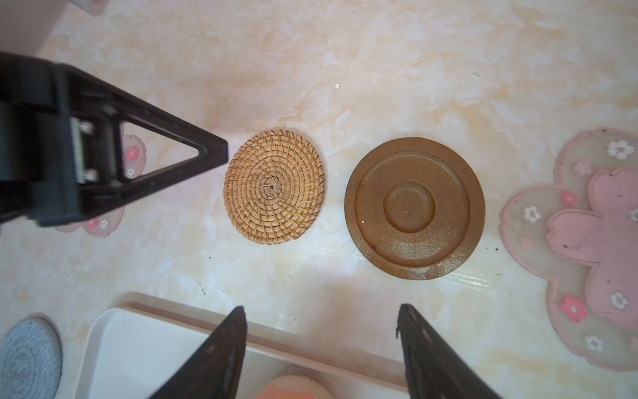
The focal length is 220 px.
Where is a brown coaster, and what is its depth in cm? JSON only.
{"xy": [414, 207], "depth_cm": 18.6}
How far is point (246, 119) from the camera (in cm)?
24.7
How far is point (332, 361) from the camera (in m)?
0.187
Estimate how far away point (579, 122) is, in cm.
17.7
